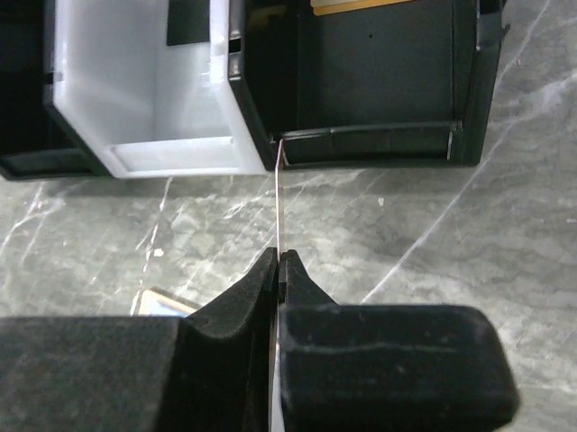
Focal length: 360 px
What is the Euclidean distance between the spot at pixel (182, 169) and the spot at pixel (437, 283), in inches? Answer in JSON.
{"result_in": 7.0}
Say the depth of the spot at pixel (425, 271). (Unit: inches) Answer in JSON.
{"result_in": 8.5}
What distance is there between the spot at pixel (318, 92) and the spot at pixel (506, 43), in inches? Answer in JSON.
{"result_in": 4.5}
